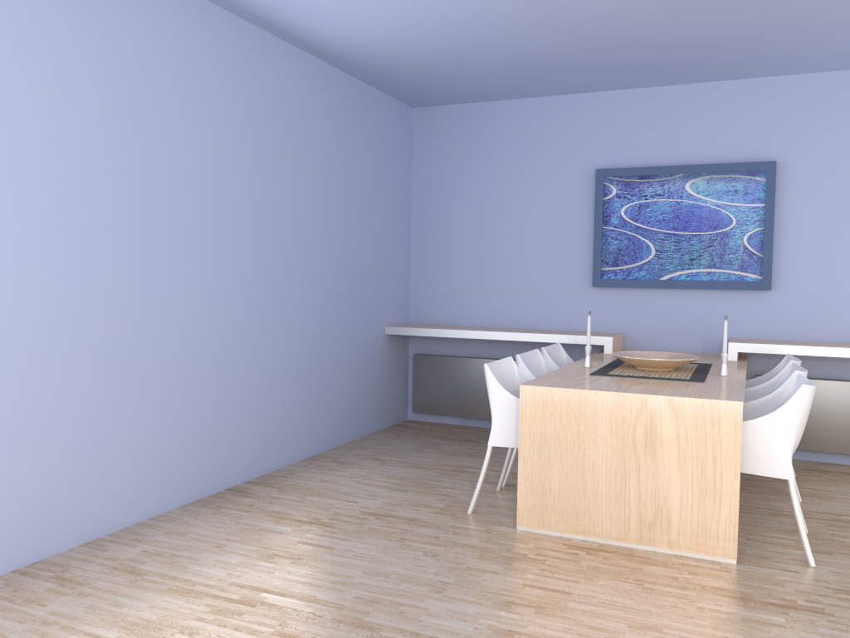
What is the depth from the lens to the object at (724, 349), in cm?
411.5
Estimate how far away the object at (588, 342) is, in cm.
442.4
